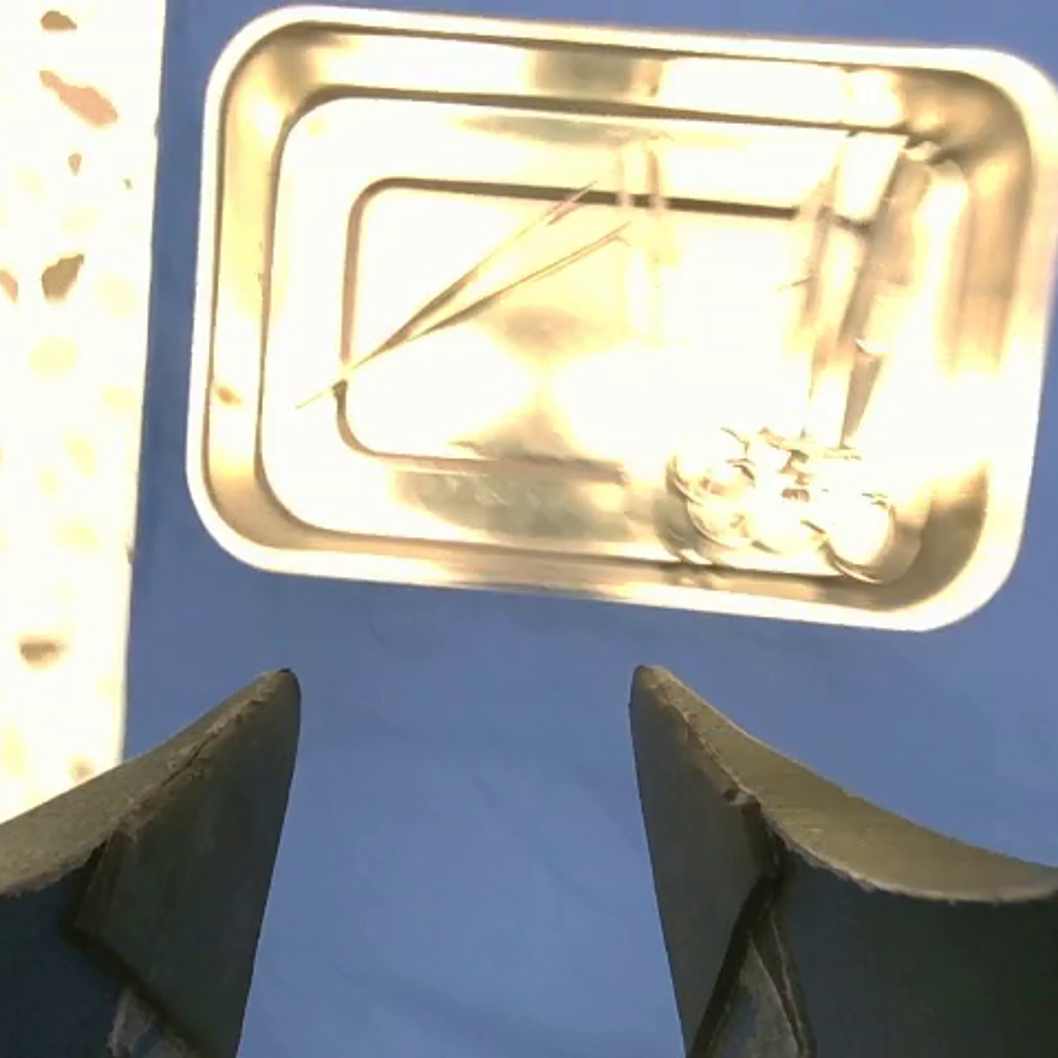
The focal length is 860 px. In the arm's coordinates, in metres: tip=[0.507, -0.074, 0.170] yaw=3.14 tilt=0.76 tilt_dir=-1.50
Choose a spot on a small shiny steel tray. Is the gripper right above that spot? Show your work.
Small shiny steel tray: at (580, 309)
Spot straight below the gripper: (510, 581)
Gap right in the picture ≈ 0.022 m
Gap up in the picture ≈ 0.088 m
Picture right, in the arm's axes = (cos(yaw), sin(yaw)) = (cos(3.14), sin(3.14)) = (-1.000, 0.002)
Picture up, in the arm's axes = (-sin(yaw), cos(yaw)) = (-0.002, -1.000)
Move = gap right * picture right + gap up * picture up = 0.022 * (-1.000, 0.002) + 0.088 * (-0.002, -1.000) = (-0.022, -0.088) m
Goal = tip + move = (0.507, -0.074) + (-0.022, -0.088) = (0.485, -0.162) m
Length of the move = sqrt((-0.022)^2 + (-0.088)^2) = 0.091 m
Lined up (within 0.02 m)? 0.091 >= 0.02, so no
